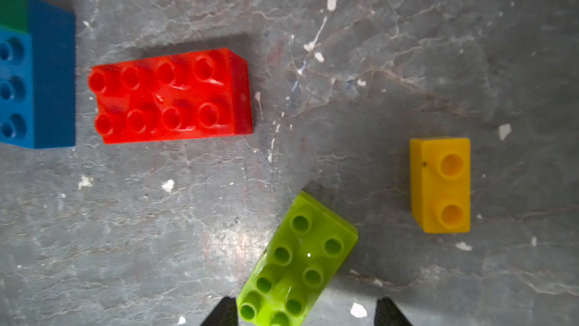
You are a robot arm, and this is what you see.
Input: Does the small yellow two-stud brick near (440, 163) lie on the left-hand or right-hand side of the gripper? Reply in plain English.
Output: From the hand's current position, the small yellow two-stud brick near (440, 163) is to the right.
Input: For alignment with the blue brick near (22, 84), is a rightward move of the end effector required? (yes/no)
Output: No.
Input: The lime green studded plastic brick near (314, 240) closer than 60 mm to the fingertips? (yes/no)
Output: Yes.
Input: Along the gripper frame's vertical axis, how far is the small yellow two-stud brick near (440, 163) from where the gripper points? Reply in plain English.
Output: The TCP, moving up or down in the tool frame to center on the small yellow two-stud brick near (440, 163), needs to go 52 mm up.
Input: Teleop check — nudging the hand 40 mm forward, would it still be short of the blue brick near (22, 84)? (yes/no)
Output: Yes.
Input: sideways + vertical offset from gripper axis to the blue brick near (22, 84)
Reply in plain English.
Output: To line the gripper up with the blue brick near (22, 84) in its own frame, it should move 130 mm left and 69 mm up.
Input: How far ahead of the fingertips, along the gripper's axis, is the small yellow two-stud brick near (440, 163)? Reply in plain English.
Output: Measured along the approach axis, the fingertips are short of the small yellow two-stud brick near (440, 163) by 13 mm.
